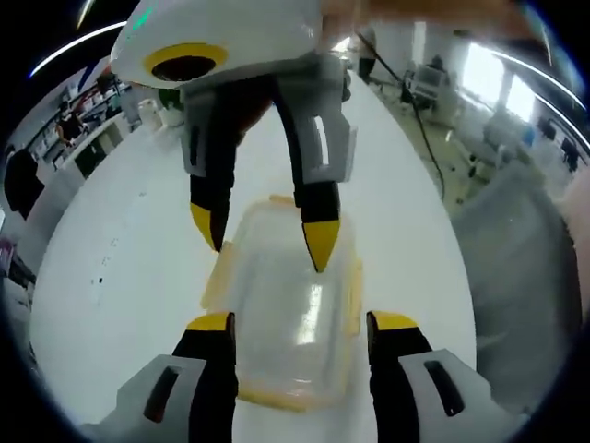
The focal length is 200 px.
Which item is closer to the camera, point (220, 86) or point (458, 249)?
point (220, 86)

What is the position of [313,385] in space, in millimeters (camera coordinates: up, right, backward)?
(-160, 13, -142)

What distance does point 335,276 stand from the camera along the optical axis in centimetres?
21.8

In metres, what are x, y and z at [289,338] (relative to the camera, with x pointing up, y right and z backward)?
(-0.119, -0.012, -0.174)

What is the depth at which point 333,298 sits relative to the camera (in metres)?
0.201

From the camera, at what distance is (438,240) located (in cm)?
24.3

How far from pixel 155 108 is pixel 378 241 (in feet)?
2.727

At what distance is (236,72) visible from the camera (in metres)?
0.069

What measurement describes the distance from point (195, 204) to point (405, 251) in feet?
0.809

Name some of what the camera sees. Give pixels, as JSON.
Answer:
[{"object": "clear container", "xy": [281, 318]}, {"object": "white tabletop", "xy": [111, 240]}]

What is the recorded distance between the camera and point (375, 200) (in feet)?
0.959

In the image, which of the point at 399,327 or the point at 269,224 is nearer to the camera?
the point at 399,327

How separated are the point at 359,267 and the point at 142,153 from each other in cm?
67.6

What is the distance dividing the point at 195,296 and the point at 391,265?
244 millimetres

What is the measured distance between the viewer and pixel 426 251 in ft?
0.763

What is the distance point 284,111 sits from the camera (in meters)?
0.085

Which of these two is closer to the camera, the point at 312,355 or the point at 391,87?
the point at 312,355

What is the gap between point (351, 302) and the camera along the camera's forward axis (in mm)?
193
